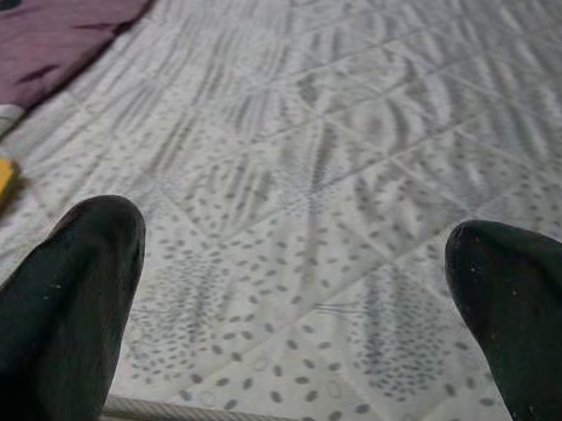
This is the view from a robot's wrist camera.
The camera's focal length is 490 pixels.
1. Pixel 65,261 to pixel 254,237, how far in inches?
roughly 13.0 in
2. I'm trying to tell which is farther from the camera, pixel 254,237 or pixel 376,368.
Pixel 254,237 is farther.
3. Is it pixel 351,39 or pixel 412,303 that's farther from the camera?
Pixel 351,39, it's more distant.
